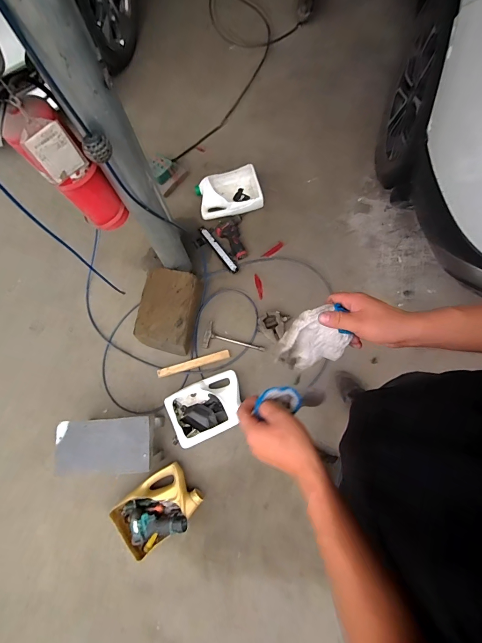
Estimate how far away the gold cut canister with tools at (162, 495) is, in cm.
119.6
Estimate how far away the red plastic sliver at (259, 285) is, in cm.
147.5
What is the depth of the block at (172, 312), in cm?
138.0
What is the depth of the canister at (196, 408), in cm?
129.9
